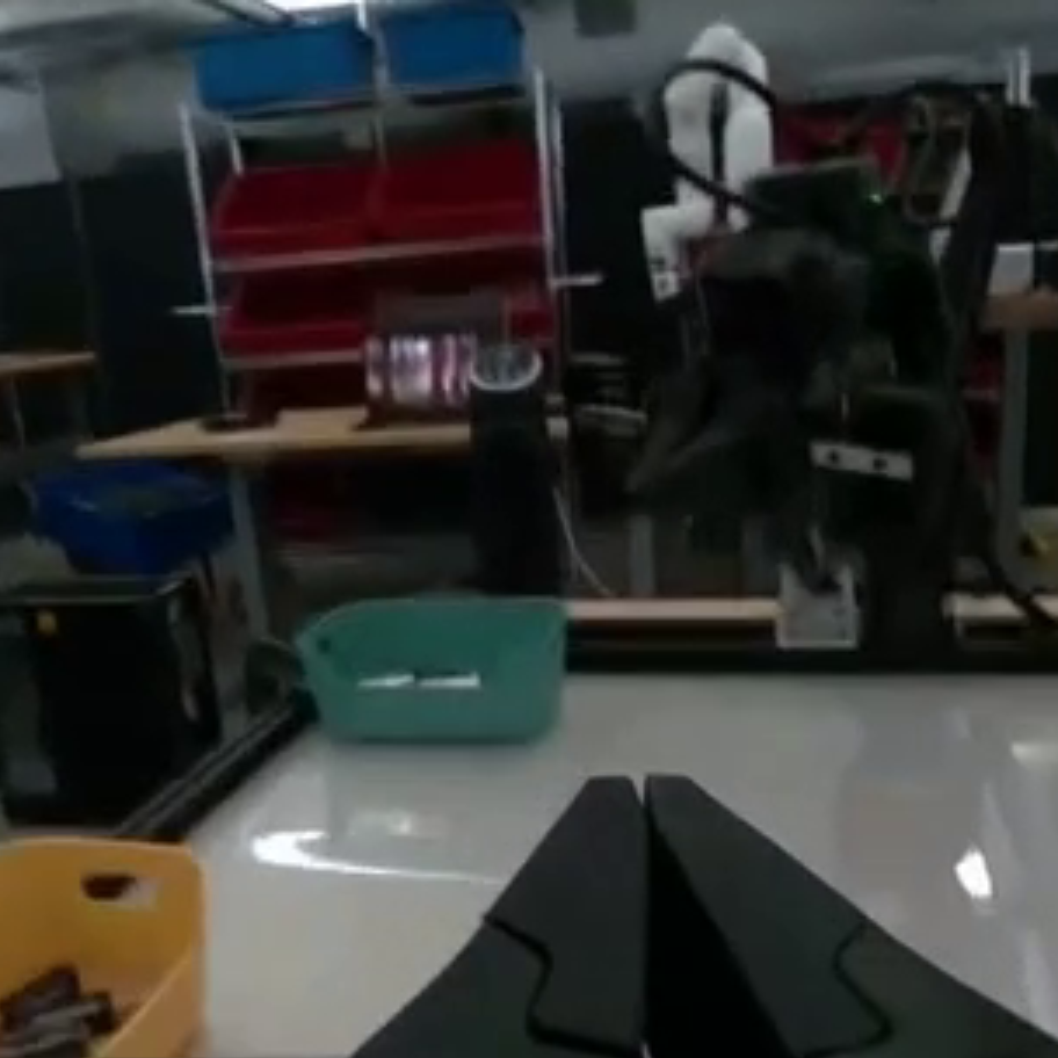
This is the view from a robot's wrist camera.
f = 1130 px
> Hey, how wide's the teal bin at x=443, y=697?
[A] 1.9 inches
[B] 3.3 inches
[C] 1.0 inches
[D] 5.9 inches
[D]
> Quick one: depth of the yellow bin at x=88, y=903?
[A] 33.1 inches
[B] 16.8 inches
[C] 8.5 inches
[B]
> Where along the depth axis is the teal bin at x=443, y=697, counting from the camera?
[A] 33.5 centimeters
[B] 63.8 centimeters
[B]
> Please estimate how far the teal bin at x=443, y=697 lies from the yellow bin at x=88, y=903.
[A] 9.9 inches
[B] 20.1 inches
[A]
